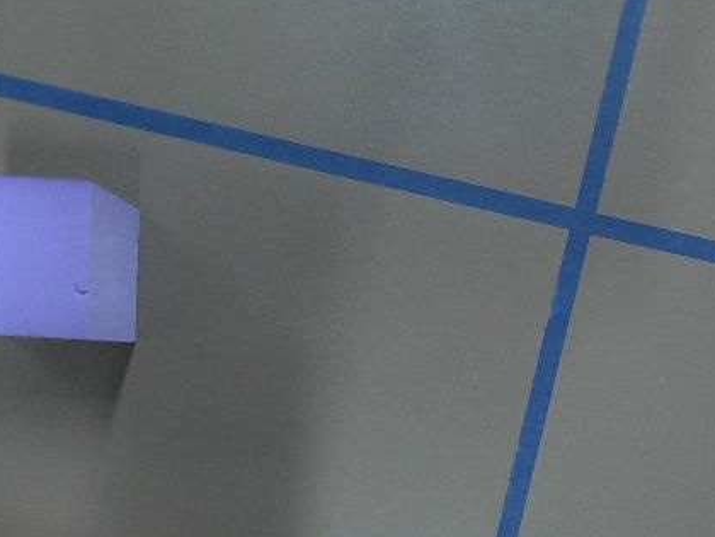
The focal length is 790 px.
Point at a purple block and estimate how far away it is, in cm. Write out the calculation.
Location: (33, 254)
Edge pixels: (29, 334), (38, 178)
Apparent size = √((38 − 29)² + (334 − 178)²) = 156 px
True size ≈ 5.9 cm
Depth = focal length × true size ÷ apparent size = 790 × 5.9 ÷ 156 = 29.9 cm
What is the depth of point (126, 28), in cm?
35.5
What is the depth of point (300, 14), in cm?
35.6
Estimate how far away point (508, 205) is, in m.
0.361
